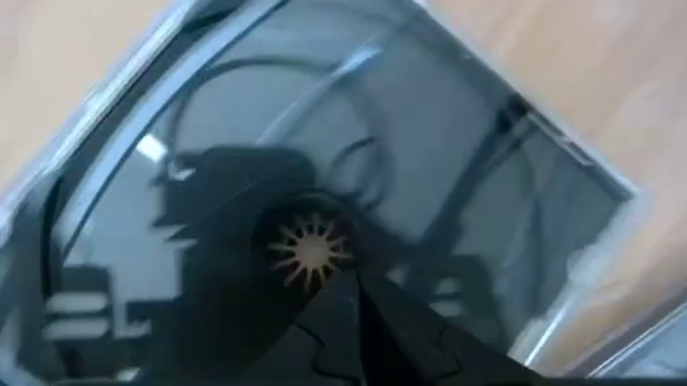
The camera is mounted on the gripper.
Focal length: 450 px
Q: is the spot at pixel (86, 71) further away than 8 centimeters from cam
True or false?
A: True.
Q: How far from the camera would you say the hub @ (310, 252) is in centimeters? Digits only.
A: 12.1
Q: Find which of the spot at pixel (668, 361) and the spot at pixel (290, 25) lies farther from the camera.
A: spot at pixel (668, 361)
Q: Would you say the spot at pixel (317, 275) is behind the spot at pixel (522, 61), depth-wise, from the camera's view? True or false?
A: False.
Q: The spot at pixel (389, 102) is how far from the camera in centimeters? Digits only.
A: 13.0
Q: how far away is the hub @ (310, 252) from the spot at pixel (389, 102)
Answer in centimeters. Digits only.
A: 4.8
Q: Depth of the spot at pixel (10, 235) from the viewer in centimeters? Digits only.
A: 10.5
Q: Any idea how far the spot at pixel (317, 275) is from the spot at pixel (290, 25) in centimeters? Digits only.
A: 6.9
